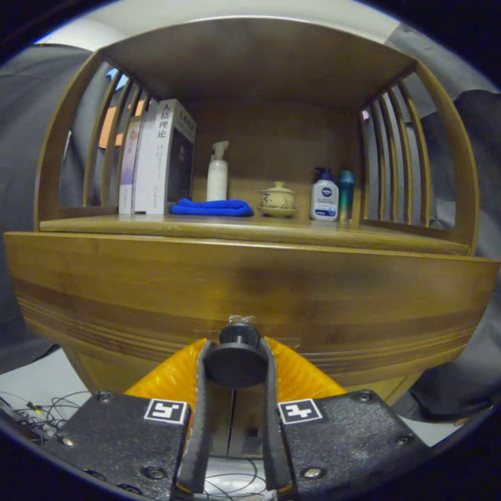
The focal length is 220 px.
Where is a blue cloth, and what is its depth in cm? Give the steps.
Location: (223, 207)
Opposite edges: (173, 206), (251, 209)
Size in the image = sqrt((251 - 173)**2 + (209 - 206)**2) = 78 px
Physical size ~ 13.9 cm
Depth = focal length * physical size / size in the image = 220 * 13.9 / 78 = 39.2 cm
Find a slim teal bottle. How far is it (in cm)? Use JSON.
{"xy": [346, 178], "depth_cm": 45.0}
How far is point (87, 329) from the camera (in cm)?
15.9
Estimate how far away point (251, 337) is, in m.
0.121
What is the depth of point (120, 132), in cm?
33.4
